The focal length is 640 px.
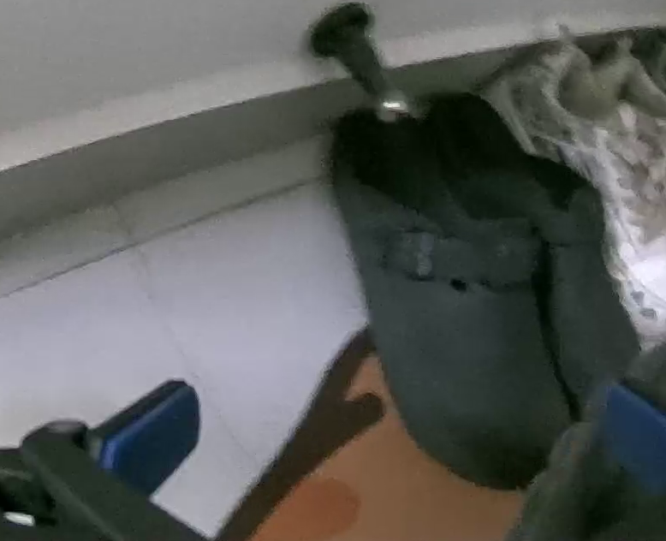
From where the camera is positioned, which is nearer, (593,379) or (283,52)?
(283,52)

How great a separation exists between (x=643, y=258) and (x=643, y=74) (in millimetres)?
196

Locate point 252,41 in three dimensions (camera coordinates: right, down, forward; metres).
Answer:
(-0.048, -0.130, 0.344)

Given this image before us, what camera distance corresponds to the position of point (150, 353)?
37.6 centimetres

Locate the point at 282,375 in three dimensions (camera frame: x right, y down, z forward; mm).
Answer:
(-34, 68, 408)

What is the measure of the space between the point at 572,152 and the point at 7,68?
0.44 meters

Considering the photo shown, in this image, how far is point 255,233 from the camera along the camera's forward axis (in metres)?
0.45

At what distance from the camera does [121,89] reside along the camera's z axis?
1.030ft

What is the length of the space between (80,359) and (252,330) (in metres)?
0.12

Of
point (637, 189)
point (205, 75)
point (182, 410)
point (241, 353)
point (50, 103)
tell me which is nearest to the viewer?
point (182, 410)

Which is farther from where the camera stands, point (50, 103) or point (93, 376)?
point (93, 376)

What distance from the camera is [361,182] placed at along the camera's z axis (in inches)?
17.20

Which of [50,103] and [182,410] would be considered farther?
[50,103]

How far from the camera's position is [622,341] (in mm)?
445

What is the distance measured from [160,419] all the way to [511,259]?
11.82 inches

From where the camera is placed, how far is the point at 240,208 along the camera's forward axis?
1.472ft

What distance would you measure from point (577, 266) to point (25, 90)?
1.237 ft

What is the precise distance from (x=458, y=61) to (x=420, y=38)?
0.149ft

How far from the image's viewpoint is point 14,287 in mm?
351

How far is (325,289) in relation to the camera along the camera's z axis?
44.8 cm

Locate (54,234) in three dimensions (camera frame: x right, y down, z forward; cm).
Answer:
(-18.2, -2.2, 38.3)

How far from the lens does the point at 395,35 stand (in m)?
0.43

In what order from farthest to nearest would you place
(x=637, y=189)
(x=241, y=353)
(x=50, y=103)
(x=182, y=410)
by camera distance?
(x=637, y=189) → (x=241, y=353) → (x=50, y=103) → (x=182, y=410)
